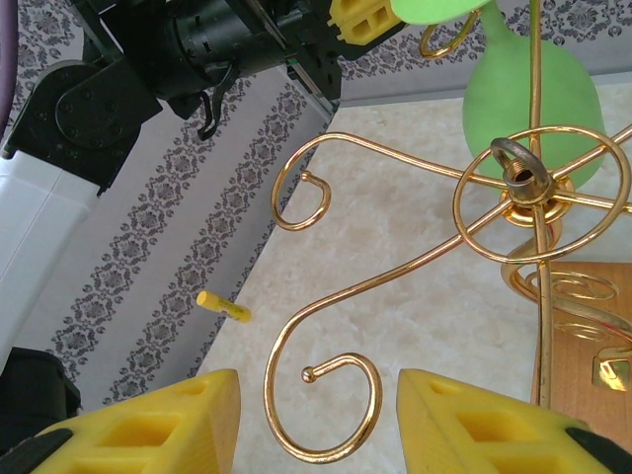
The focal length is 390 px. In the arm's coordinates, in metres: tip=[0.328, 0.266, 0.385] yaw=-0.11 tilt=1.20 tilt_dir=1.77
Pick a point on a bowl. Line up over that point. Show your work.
Bowl: pixel (499, 99)
Going straight down, the gripper lands: below the picture
Error right in the picture ≈ 0.062 m
Error up in the picture ≈ 0.168 m
Picture right, in the arm's axes = (cos(yaw), sin(yaw)) = (cos(-0.11), sin(-0.11)) = (0.994, -0.110)
Picture up, in the arm's axes = (-sin(yaw), cos(yaw)) = (0.110, 0.994)
Move = error right * picture right + error up * picture up = 0.062 * (0.994, -0.110) + 0.168 * (0.110, 0.994) = (0.080, 0.160) m
Goal = tip + move = (0.328, 0.266) + (0.080, 0.160) = (0.408, 0.426) m
Length of the move = sqrt(0.080^2 + 0.160^2) = 0.179 m
Lined up before the move (within 0.02 m)? 0.179 >= 0.02, so no
